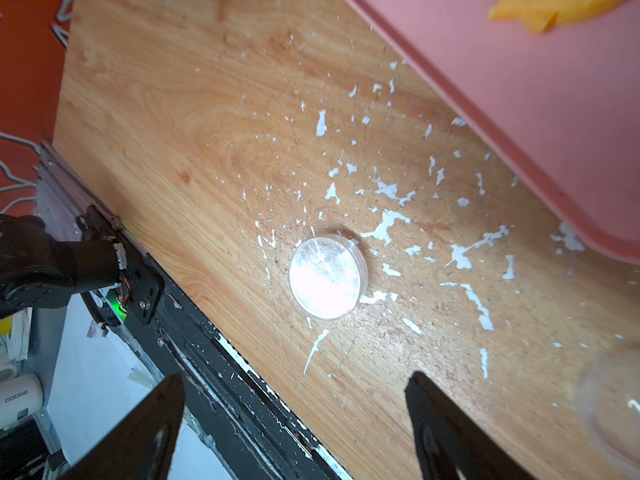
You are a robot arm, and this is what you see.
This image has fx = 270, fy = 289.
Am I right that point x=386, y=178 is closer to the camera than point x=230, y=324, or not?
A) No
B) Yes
B
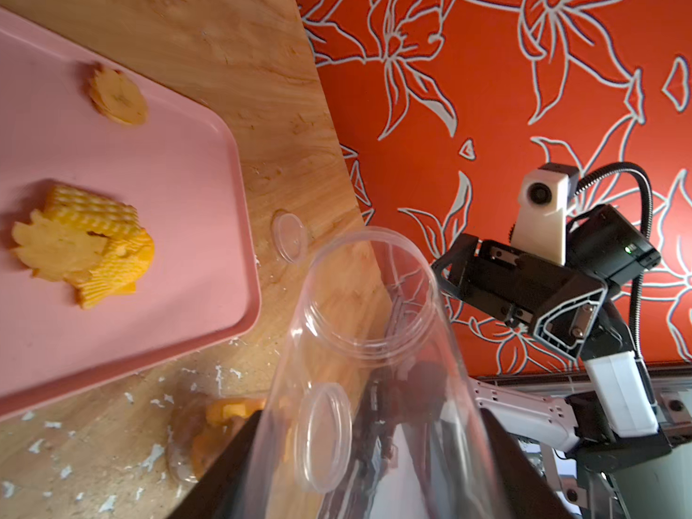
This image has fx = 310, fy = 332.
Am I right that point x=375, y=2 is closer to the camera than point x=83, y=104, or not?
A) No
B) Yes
A
